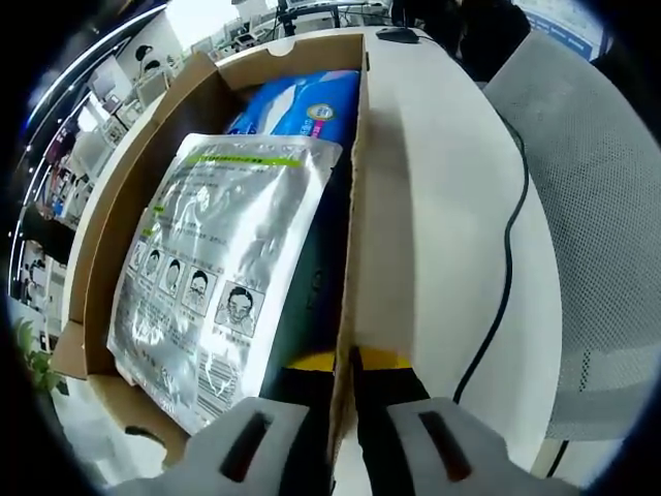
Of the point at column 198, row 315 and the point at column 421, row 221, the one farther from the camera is the point at column 421, row 221.
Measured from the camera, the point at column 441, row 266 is 5.1 inches away.
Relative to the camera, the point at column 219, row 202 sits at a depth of 3.5 inches.
